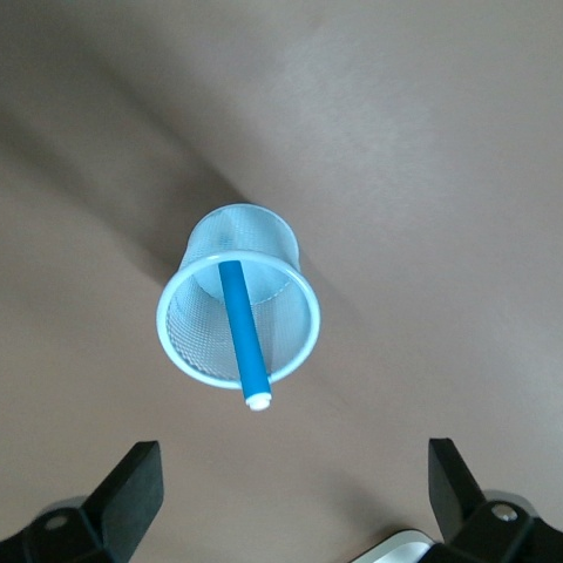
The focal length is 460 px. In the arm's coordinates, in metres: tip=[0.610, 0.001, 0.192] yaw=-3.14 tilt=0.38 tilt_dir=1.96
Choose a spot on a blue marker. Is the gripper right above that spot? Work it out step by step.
Blue marker: pixel (243, 336)
Spot straight below the gripper: (268, 249)
Error right in the image ~ -0.020 m
Error up in the image ~ -0.019 m
Image right, in the arm's axes = (cos(yaw), sin(yaw)) = (cos(-3.14), sin(-3.14)) = (-1.000, -0.002)
Image up, in the arm's axes = (-sin(yaw), cos(yaw)) = (0.002, -1.000)
Move = error right * image right + error up * image up = -0.020 * (-1.000, -0.002) + (-0.019) * (0.002, -1.000) = (0.020, 0.019) m
New position = tip + move = (0.610, 0.001) + (0.020, 0.019) = (0.630, 0.020) m
Length of the move = sqrt(0.020**2 + 0.019**2) = 0.028 m
Lined up (within 0.02 m)? 0.028 >= 0.02, so no
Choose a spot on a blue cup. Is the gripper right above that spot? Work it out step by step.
Blue cup: pixel (287, 336)
Spot straight below the gripper: (268, 249)
Error right in the image ~ 0.007 m
Error up in the image ~ -0.031 m
Image right, in the arm's axes = (cos(yaw), sin(yaw)) = (cos(-3.14), sin(-3.14)) = (-1.000, -0.002)
Image up, in the arm's axes = (-sin(yaw), cos(yaw)) = (0.002, -1.000)
Move = error right * image right + error up * image up = 0.007 * (-1.000, -0.002) + (-0.031) * (0.002, -1.000) = (-0.007, 0.031) m
New position = tip + move = (0.610, 0.001) + (-0.007, 0.031) = (0.603, 0.032) m
Length of the move = sqrt((-0.007)**2 + 0.031**2) = 0.032 m
Lined up (within 0.02 m)? 0.032 >= 0.02, so no
